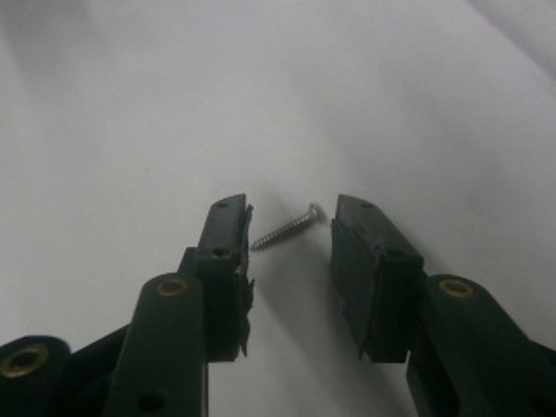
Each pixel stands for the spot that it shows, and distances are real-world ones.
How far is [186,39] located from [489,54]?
0.108 meters

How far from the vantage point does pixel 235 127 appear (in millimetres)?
134

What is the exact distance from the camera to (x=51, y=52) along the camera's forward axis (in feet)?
0.531

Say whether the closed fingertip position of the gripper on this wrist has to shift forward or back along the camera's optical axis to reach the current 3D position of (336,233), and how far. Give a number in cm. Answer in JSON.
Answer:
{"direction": "back", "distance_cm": 1.9}

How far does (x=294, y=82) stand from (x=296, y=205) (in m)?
0.046

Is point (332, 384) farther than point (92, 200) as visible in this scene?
No

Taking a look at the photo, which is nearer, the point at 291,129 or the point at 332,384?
the point at 332,384

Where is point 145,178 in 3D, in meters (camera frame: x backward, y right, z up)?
(-0.135, -0.049, 0.011)

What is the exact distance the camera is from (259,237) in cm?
12.2

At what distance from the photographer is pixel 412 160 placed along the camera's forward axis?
11.9 centimetres

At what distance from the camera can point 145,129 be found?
14.1 cm

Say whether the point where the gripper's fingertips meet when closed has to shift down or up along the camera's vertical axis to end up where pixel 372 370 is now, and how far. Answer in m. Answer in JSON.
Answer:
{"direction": "down", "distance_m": 0.038}

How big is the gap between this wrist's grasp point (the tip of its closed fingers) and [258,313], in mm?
27

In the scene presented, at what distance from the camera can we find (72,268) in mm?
131

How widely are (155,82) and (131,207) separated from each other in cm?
5.1

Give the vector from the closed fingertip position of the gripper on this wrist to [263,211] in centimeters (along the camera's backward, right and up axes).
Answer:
(-1.1, -0.6, 0.6)

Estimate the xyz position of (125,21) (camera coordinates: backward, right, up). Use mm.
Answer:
(-158, -66, 81)

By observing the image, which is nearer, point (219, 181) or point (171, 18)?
point (219, 181)

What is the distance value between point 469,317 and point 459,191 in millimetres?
61

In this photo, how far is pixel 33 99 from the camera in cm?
15.6

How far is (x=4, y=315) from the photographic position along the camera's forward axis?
13.1cm

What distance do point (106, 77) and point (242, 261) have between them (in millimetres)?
117

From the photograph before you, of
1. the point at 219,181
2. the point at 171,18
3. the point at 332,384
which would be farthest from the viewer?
the point at 171,18

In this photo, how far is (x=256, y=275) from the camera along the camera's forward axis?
11.8 cm

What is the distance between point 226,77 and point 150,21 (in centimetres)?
4.8

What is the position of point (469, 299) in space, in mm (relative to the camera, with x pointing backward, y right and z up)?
(-67, 33, -16)

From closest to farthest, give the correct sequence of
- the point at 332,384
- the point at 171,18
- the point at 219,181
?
the point at 332,384 → the point at 219,181 → the point at 171,18
